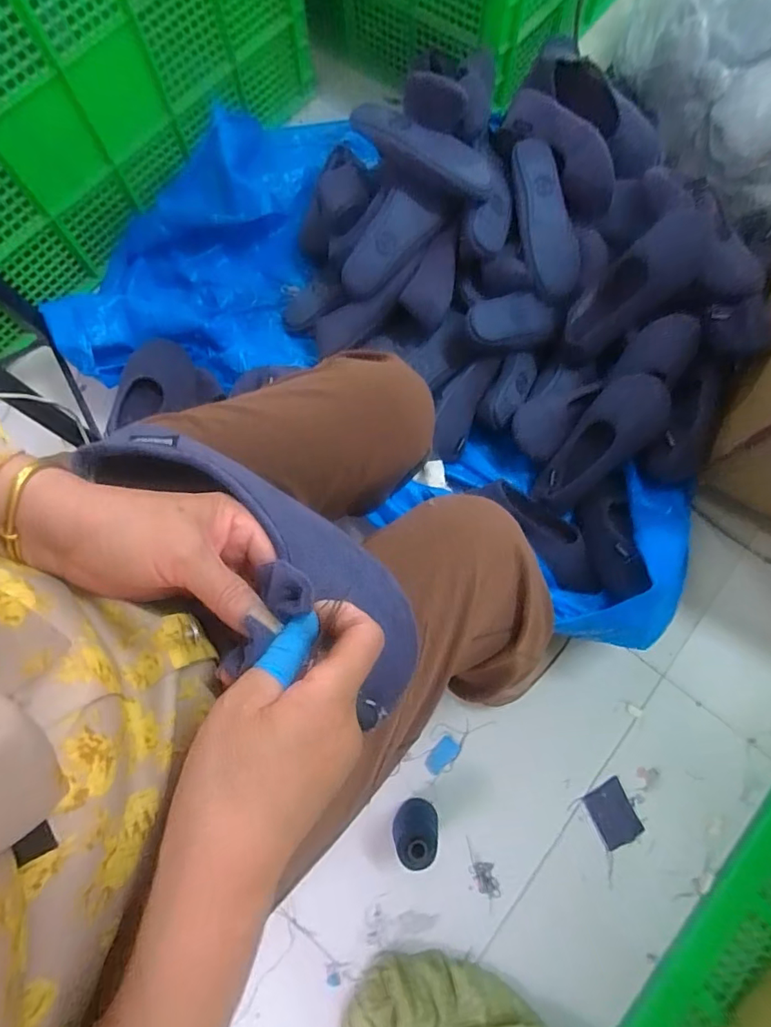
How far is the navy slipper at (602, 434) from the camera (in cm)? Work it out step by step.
Edge pixels: (657, 377), (554, 508)
Real size across the view ~ 25.9 cm
Size in the image = sqrt((657 - 554)**2 + (508 - 377)**2) = 167 px
Focal length ~ 500 px
Depth = focal length * real size / size in the image = 500 * 25.9 / 167 = 77.5 cm
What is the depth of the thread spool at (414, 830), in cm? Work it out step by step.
Edge pixels: (415, 797), (414, 871)
Real size across the view ~ 10.0 cm
Size in the image = sqrt((415 - 414)**2 + (871 - 797)**2) = 74 px
Depth = focal length * real size / size in the image = 500 * 10.0 / 74 = 67.6 cm
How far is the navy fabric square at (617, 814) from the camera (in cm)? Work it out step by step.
Edge pixels: (598, 786), (628, 844)
Real size across the view ~ 9.5 cm
Size in the image = sqrt((628 - 598)**2 + (844 - 786)**2) = 65 px
Depth = focal length * real size / size in the image = 500 * 9.5 / 65 = 73.1 cm
